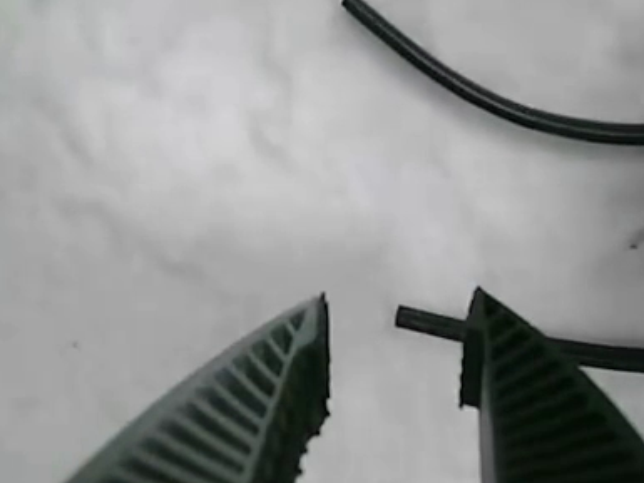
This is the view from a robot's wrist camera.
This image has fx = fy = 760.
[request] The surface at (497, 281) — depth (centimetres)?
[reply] ~13.2 centimetres
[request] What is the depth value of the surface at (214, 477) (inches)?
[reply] ~3.6 inches
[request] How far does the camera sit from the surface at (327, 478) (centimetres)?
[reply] ~14.6 centimetres
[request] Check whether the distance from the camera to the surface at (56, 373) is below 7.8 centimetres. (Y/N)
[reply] N
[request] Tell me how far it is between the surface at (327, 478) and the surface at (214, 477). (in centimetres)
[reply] ~5.8 centimetres
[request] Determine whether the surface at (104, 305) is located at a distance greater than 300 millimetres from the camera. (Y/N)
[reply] N
